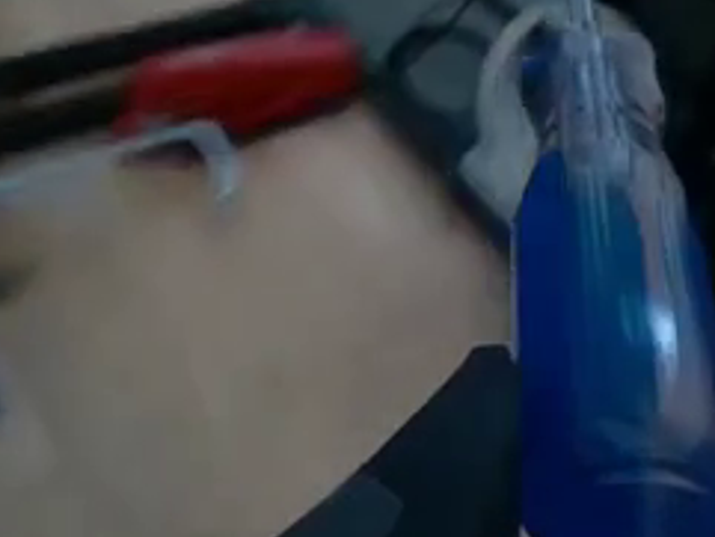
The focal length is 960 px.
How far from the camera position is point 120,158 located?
695mm

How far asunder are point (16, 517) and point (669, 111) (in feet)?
1.328

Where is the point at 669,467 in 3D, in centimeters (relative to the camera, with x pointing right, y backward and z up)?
(2.9, -8.6, -1.8)

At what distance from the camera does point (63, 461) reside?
0.557 meters

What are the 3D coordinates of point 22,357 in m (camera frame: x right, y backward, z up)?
(-0.187, -0.596, -0.050)

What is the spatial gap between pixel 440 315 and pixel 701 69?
0.244 meters

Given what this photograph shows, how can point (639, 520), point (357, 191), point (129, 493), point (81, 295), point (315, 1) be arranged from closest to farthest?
point (639, 520), point (129, 493), point (81, 295), point (357, 191), point (315, 1)

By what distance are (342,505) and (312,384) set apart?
530 mm

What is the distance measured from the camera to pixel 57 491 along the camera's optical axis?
54.8 cm

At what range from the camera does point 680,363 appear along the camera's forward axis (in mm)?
90

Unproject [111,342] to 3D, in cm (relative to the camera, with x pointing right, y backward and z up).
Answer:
(-14.1, -60.6, -4.3)

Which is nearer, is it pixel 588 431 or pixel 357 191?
pixel 588 431

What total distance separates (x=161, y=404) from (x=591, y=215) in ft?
1.663

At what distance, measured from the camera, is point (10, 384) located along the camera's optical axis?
58.4cm

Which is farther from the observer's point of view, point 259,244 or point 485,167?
point 259,244

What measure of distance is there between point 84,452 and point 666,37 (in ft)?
1.263

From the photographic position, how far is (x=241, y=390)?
0.591 meters

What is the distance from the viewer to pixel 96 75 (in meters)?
0.733

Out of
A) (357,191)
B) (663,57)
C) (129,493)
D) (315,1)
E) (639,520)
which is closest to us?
(639,520)

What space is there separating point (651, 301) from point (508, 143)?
1.378ft

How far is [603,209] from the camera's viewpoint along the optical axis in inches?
3.93

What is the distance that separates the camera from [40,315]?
614 mm
